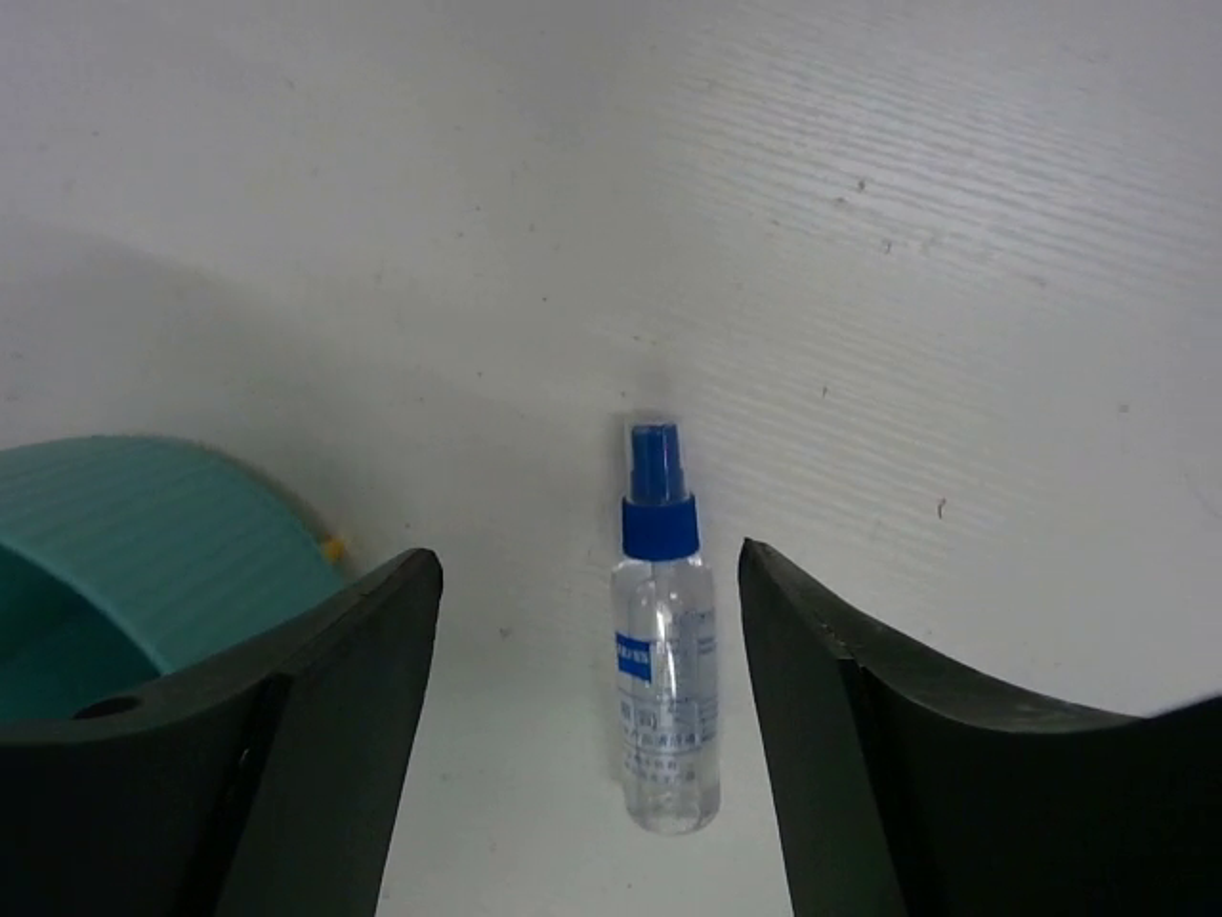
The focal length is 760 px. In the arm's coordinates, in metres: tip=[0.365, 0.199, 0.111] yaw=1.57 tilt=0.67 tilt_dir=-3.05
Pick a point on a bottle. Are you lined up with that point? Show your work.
Bottle: pixel (659, 581)
Going straight down, the gripper lands at: (620, 465)
Gap right in the image ≈ 0.012 m
Gap up in the image ≈ -0.029 m
Image right, in the arm's axes = (cos(yaw), sin(yaw)) = (cos(1.57), sin(1.57)) = (0.001, 1.000)
Image up, in the arm's axes = (-sin(yaw), cos(yaw)) = (-1.000, 0.001)
Move = gap right × image right + gap up × image up = 0.012 × (0.001, 1.000) + (-0.029) × (-1.000, 0.001) = (0.029, 0.012) m
Target = tip + move = (0.365, 0.199) + (0.029, 0.012) = (0.394, 0.211) m
Distance to move = √(0.029² + 0.012²) = 0.031 m
Lined up (within 0.02 m)? 0.031 ≥ 0.02, so no
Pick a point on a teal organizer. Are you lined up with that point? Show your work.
Teal organizer: pixel (149, 554)
Going straight down, the gripper lands at: (620, 465)
Gap right in the image ≈ -0.105 m
Gap up in the image ≈ -0.006 m
Image right, in the arm's axes = (cos(yaw), sin(yaw)) = (cos(1.57), sin(1.57)) = (0.001, 1.000)
Image up, in the arm's axes = (-sin(yaw), cos(yaw)) = (-1.000, 0.001)
Move = gap right × image right + gap up × image up = -0.105 × (0.001, 1.000) + (-0.006) × (-1.000, 0.001) = (0.006, -0.105) m
Target = tip + move = (0.365, 0.199) + (0.006, -0.105) = (0.371, 0.094) m
Distance to move = √(0.006² + (-0.105)²) = 0.105 m
Lined up (within 0.02 m)? 0.105 ≥ 0.02, so no
